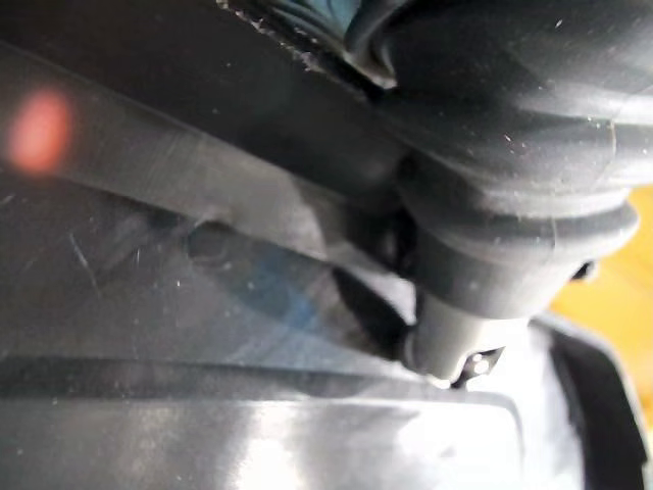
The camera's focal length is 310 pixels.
Guess how far pixel [416, 343] is from the lens. No need to be exact.
94 mm
Estimate the true distance between pixel [113, 248] and pixel [416, 343]. No need to be exact.
93 mm
Roughly how much farther back than pixel [502, 298] is pixel [339, 150]? No need to be exact.
37 mm
What distance separates pixel [56, 361] from pixel [425, 19]? No need to be exact.
115 mm
What distance is pixel [190, 427] from the camera at? No need to be exact.
88 mm
Figure out the depth difference between pixel [113, 248] and the closer pixel [425, 19]
No need to be exact.
39 mm
